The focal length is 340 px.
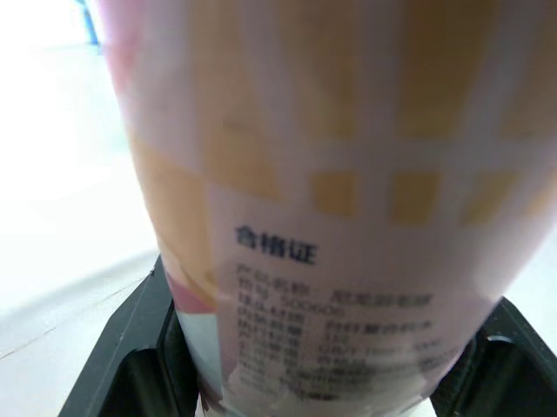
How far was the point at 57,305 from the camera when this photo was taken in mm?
131

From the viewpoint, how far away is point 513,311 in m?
0.065

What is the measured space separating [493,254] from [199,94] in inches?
1.84

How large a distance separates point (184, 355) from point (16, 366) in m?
0.087

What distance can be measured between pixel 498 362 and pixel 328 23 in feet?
0.212

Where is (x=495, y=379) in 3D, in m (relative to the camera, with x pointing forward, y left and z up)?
(0.062, -0.040, -0.032)

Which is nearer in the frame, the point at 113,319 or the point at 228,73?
the point at 228,73

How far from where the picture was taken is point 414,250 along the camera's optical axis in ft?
0.150

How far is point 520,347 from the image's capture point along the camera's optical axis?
0.060 meters

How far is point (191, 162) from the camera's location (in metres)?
0.045

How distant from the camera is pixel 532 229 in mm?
50

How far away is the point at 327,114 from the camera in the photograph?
0.038 metres

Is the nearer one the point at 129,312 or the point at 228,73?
the point at 228,73

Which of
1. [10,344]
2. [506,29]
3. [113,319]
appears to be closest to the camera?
[506,29]

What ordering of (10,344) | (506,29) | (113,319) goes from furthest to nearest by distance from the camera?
(10,344), (113,319), (506,29)

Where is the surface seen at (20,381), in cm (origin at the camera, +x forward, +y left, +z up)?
(10.8, 8.4, -5.6)

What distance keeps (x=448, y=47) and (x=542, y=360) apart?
0.184 feet

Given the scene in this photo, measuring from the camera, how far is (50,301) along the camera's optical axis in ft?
0.434

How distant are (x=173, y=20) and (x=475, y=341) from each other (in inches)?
2.79

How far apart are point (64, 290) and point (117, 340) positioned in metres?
0.096

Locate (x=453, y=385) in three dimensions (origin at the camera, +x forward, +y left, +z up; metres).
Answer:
(0.066, -0.034, -0.034)

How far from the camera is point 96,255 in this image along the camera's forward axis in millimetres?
151

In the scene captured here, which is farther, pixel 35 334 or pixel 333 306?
pixel 35 334
